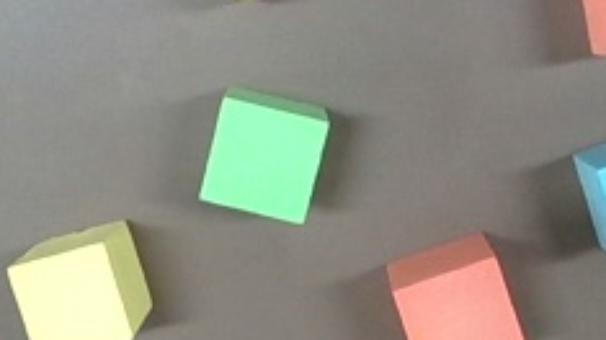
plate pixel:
No plate in this image.
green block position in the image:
column 269, row 155
